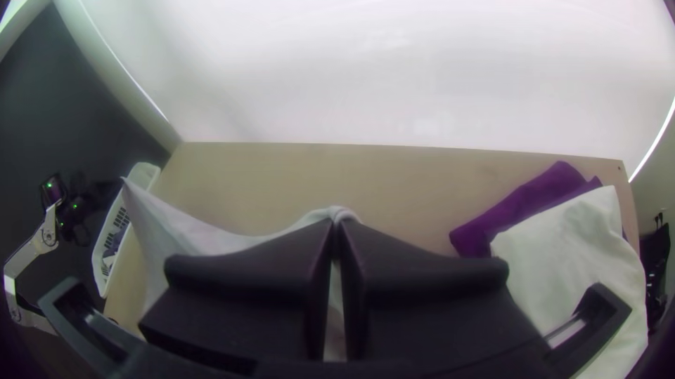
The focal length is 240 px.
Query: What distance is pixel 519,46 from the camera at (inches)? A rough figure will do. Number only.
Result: 11
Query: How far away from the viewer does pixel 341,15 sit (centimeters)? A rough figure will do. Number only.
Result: 36
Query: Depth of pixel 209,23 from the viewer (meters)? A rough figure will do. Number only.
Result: 0.44
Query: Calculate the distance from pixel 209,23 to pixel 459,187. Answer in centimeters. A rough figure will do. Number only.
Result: 62
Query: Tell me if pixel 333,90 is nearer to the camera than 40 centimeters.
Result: No
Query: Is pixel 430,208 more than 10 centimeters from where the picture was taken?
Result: Yes
